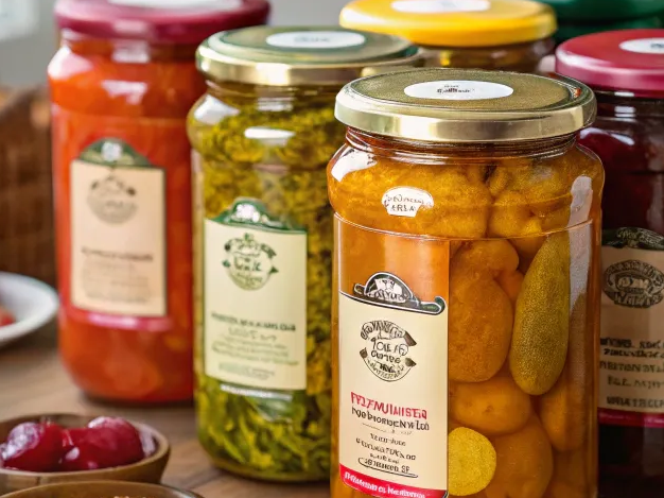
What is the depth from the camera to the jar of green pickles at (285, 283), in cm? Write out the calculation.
Edges: (320, 27), (220, 469)
Physical size across the line of sight: about 16.2 cm
Size in the image = sqrt((320 - 220)^2 + (469 - 27)^2) = 453 px
Focal length: about 3270 px
Depth = focal length * physical size / size in the image = 3270 * 16.2 / 453 = 116.9 cm
